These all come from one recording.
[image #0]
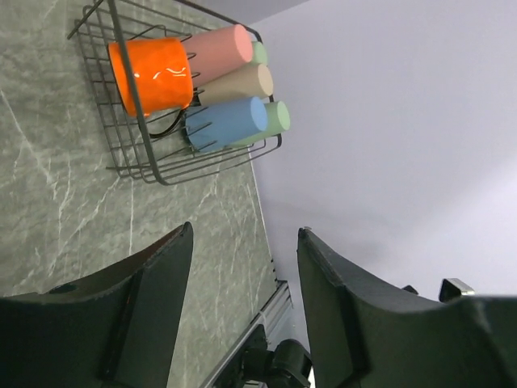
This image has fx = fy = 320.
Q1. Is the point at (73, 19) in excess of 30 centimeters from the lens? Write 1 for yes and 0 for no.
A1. 1

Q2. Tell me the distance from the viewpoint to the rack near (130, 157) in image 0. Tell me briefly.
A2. Close to 48.4 centimeters.

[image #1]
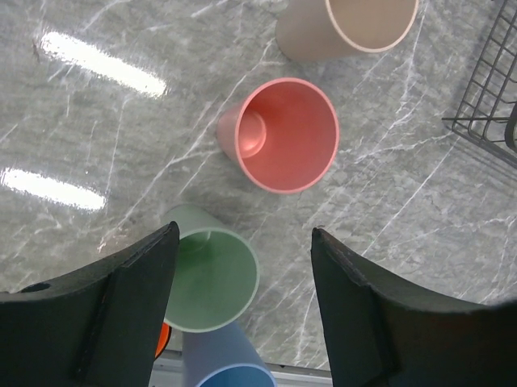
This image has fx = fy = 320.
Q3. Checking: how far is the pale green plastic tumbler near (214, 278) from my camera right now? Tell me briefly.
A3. Estimated at 29.8 centimeters.

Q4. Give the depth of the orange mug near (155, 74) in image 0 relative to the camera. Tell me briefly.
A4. About 37.2 centimeters.

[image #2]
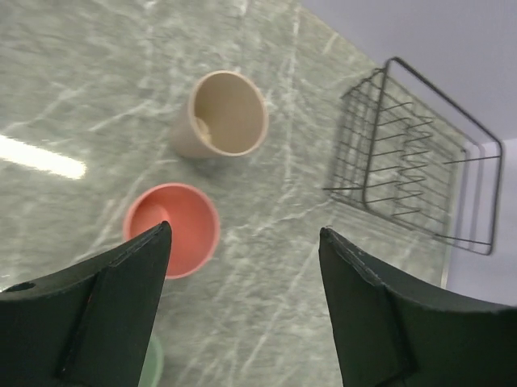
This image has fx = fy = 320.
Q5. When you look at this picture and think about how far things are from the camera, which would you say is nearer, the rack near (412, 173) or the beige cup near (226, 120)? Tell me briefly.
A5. The nearer one is the beige cup.

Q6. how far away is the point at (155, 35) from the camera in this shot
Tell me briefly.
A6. Looks like 41.0 centimeters.

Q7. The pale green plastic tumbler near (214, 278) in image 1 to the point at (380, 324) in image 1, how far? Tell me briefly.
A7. Straight line: 24.6 centimeters.

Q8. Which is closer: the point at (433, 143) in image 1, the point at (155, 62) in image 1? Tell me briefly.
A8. Closer: the point at (155, 62) in image 1

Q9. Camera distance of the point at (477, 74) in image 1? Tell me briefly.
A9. Estimated at 45.5 centimeters.

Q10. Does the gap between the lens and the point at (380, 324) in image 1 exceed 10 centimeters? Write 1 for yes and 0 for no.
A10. 0

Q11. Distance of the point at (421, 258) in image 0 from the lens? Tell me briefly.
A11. Maybe 75.3 centimeters.

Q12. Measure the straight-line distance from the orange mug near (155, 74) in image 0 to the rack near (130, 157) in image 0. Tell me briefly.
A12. Looks like 15.9 centimeters.

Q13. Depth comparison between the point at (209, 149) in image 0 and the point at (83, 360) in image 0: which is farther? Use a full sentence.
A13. The point at (209, 149) in image 0 is the more distant one.

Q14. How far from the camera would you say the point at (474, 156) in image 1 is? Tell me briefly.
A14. The depth is 48.9 centimeters.

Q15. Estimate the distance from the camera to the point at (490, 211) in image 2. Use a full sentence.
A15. The camera is 76.6 centimeters from the point at (490, 211) in image 2.

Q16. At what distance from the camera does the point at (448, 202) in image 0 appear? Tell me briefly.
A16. The depth is 70.1 centimeters.

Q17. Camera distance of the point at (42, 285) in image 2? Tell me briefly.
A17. Estimated at 7.8 centimeters.

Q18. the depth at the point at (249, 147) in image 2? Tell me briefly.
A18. 33.5 centimeters from the camera.

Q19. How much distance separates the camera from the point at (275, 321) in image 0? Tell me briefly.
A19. It's roughly 84.8 centimeters from the lens.

